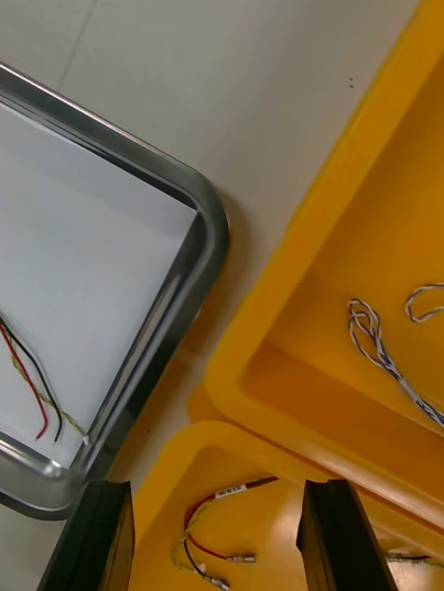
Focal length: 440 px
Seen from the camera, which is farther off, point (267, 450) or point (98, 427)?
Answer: point (98, 427)
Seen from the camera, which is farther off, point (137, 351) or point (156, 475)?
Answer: point (137, 351)
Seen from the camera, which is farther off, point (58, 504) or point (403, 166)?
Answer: point (58, 504)
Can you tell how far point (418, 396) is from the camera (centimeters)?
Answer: 26.9 cm
